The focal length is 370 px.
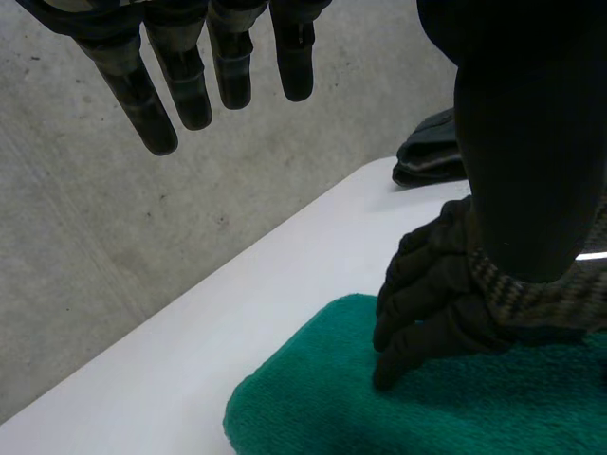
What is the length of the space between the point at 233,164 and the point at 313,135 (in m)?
0.224

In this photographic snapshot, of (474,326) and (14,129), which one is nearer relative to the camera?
(474,326)

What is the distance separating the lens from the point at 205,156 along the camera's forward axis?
69.8 cm

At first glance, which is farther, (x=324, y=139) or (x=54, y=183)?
(x=324, y=139)

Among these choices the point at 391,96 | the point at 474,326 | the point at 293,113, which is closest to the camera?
the point at 474,326

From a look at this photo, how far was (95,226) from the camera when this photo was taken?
0.584 metres

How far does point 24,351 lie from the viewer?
0.528 metres

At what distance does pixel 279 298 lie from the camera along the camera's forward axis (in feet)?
1.585

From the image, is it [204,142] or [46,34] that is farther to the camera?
[204,142]

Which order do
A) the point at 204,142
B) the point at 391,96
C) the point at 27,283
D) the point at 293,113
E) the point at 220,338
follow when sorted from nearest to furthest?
the point at 220,338 → the point at 27,283 → the point at 204,142 → the point at 293,113 → the point at 391,96

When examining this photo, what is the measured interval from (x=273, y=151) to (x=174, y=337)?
0.439 metres

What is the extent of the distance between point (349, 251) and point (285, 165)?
35.5 centimetres

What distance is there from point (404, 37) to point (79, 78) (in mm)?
875

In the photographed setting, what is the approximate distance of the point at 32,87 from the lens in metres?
0.534

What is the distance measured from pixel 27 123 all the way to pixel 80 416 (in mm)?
408

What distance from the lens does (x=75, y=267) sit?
56.7 centimetres

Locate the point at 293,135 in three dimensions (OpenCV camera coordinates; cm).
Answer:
(-2.4, -21.3, 82.7)

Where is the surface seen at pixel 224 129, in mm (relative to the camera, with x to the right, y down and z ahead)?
(-155, -197, 721)

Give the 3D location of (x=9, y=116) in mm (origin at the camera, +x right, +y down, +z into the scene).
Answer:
(-414, -161, 517)

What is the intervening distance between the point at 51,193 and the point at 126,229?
11.7 centimetres

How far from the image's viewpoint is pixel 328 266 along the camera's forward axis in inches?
19.97

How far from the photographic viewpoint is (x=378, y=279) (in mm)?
421

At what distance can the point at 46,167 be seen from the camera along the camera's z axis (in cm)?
54.4
